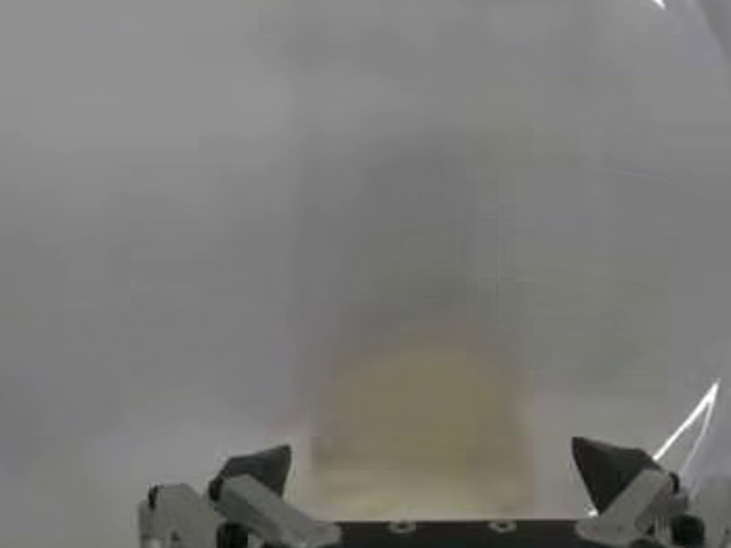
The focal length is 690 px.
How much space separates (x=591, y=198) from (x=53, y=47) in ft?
0.648

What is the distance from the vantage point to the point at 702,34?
10.00 inches

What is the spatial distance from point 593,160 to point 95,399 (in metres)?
0.201

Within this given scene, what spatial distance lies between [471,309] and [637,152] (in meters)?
0.090

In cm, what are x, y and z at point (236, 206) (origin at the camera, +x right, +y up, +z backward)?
(-4.5, 2.3, -24.7)

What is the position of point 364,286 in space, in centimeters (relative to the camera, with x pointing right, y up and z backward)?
(0.0, -0.5, -25.3)

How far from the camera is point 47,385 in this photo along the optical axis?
23.4cm

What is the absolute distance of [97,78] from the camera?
0.239m

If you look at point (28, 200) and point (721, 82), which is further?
point (721, 82)

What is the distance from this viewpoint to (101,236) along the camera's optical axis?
23.9 cm

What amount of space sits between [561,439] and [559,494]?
21 millimetres

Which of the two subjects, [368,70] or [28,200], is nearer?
[28,200]

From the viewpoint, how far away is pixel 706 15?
10.92 inches

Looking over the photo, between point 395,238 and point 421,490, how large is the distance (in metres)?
0.092

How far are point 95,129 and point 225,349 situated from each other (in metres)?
0.086

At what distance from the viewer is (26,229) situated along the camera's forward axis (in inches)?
9.18

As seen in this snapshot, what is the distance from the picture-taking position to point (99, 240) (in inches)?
9.39

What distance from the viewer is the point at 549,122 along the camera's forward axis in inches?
10.40

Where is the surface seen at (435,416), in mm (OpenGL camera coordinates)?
(26, -53, -252)

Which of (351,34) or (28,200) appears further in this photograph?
(351,34)

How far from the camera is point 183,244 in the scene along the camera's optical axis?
24.3 cm
